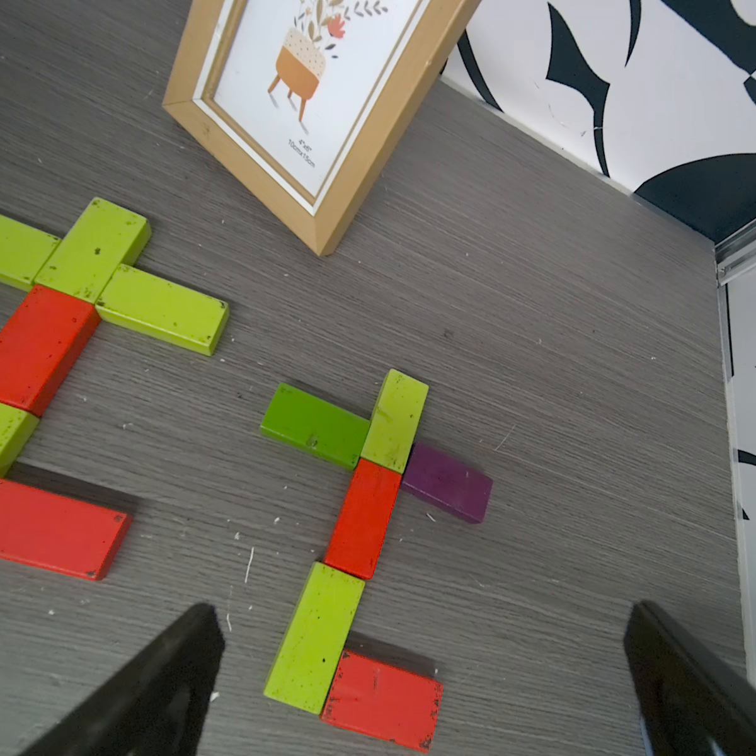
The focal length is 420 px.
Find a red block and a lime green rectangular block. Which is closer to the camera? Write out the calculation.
Red block: at (19, 523), depth ≈ 19.2 cm
Lime green rectangular block: at (312, 644), depth ≈ 21.6 cm
Depths: 19.2 < 21.6
Closer to the camera: red block
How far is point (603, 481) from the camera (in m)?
0.329
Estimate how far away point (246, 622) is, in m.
0.219
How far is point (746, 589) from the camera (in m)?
0.395
